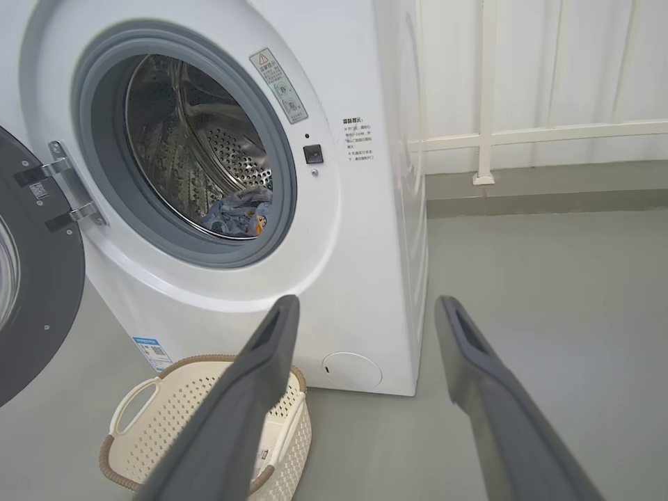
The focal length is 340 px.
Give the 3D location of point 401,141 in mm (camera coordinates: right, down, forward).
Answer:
(80, -130, 401)

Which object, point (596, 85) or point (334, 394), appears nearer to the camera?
point (334, 394)

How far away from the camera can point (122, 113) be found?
1.655ft

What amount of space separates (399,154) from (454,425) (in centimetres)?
43.3

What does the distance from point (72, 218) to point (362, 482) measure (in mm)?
573

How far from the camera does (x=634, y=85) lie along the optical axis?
90.1 centimetres

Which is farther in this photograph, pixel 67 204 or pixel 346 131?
pixel 67 204

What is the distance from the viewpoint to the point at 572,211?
102.7 cm

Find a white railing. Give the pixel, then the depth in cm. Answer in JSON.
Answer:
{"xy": [607, 129], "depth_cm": 95.5}

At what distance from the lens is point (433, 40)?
96.4cm

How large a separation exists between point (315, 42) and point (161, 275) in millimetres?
447

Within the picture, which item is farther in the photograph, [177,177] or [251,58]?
[177,177]

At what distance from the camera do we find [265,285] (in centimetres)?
53.8

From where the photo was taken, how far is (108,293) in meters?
0.635

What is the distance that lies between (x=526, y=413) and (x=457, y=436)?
1.798 feet

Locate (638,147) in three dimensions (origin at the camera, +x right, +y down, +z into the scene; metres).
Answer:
(0.987, -0.336, 1.018)

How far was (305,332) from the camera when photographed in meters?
0.546

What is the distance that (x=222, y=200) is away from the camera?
28.04 inches
